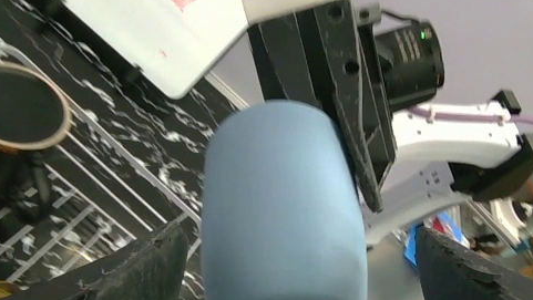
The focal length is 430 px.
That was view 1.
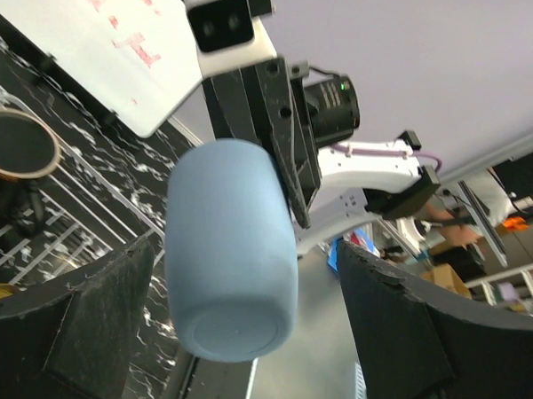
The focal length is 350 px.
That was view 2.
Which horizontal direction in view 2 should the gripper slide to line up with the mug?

left

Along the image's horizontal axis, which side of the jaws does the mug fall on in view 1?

left

